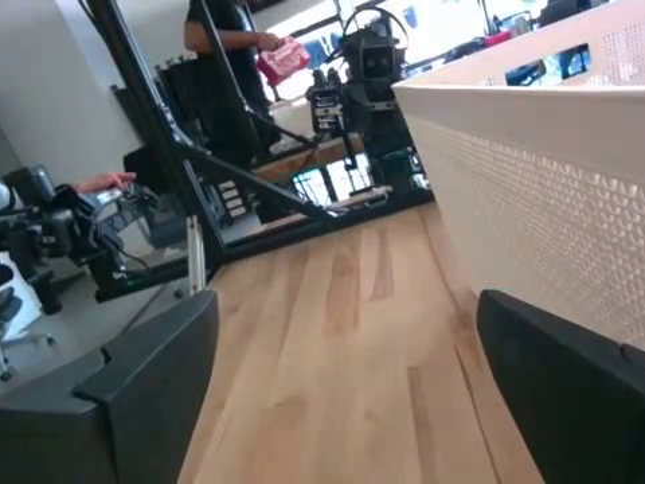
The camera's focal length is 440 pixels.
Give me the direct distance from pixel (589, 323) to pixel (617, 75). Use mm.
roughly 345 mm
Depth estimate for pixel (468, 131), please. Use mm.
Somewhere near 221 mm.
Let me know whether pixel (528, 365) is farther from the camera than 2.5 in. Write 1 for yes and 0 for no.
1
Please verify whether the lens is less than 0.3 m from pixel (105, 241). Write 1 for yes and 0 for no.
0
